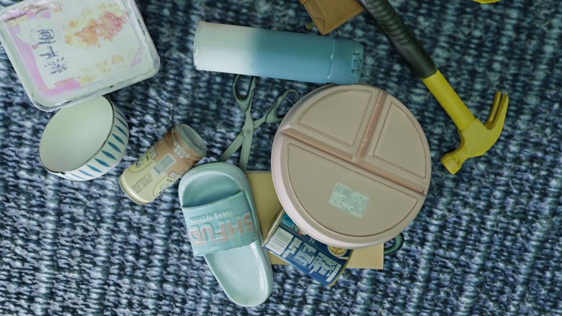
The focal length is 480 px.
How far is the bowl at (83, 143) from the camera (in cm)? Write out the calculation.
Opposite edges: (40, 139), (128, 139)
Physical span parallel to the image plane ≈ 11.7 cm
Span in pixels = 128 - 40 = 88 px
Depth = focal length · physical span / span in pixels = 480 · 11.7 / 88 = 63.8 cm
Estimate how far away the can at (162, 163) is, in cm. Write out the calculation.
Opposite edges: (127, 196), (198, 134)
Physical span parallel to the image plane ≈ 13.0 cm
Span in pixels = √((198 - 127)² + (196 - 134)²) = 94 px
Depth = focal length · physical span / span in pixels = 480 · 13.0 / 94 = 66.4 cm
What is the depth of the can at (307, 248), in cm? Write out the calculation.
Opposite edges: (270, 227), (344, 270)
Physical span parallel to the image plane ≈ 11.7 cm
Span in pixels = √((344 - 270)² + (270 - 227)²) = 86 px
Depth = focal length · physical span / span in pixels = 480 · 11.7 / 86 = 65.3 cm
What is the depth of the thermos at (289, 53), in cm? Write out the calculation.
Opposite edges: (193, 45), (363, 63)
Physical span parallel to the image plane ≈ 22.4 cm
Span in pixels = √((363 - 193)² + (63 - 45)²) = 171 px
Depth = focal length · physical span / span in pixels = 480 · 22.4 / 171 = 62.9 cm
